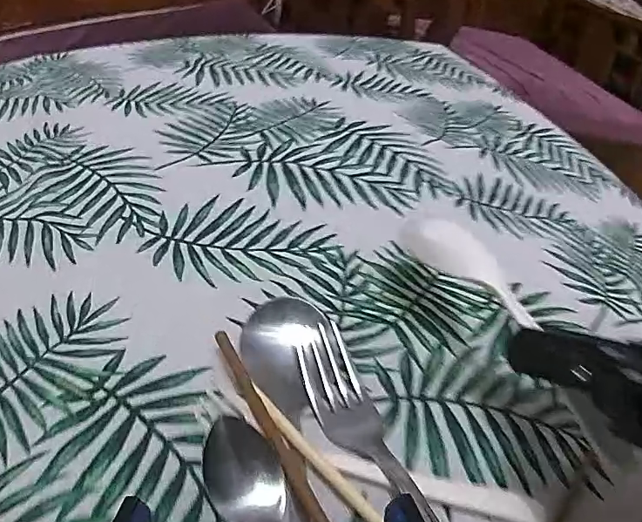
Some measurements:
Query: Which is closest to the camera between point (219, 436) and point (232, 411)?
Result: point (219, 436)
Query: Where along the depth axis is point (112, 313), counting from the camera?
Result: 24.3 cm
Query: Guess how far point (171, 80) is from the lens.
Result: 47.1 cm
